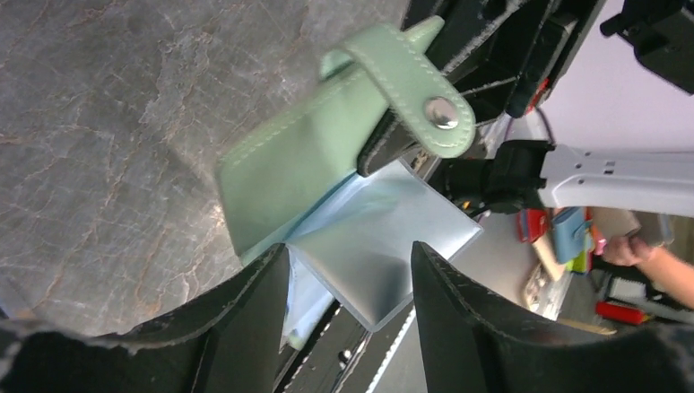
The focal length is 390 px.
In the comparison between the blue leaf at [377, 238] and the surface at [616, 23], the closer to the camera is the blue leaf at [377, 238].
The segment joining the surface at [513, 334] and the blue leaf at [377, 238] has a length of 10.0 centimetres.
Comparing the surface at [513, 334] and the surface at [170, 140], the more distant object is the surface at [170, 140].
From where the picture was taken, the surface at [144, 263] is about 31.3 centimetres away.
The picture puts the surface at [510, 89] at a depth of 17.7 centimetres.
The distance separating the surface at [170, 140] and the surface at [510, 89] is roughly 26.3 centimetres.
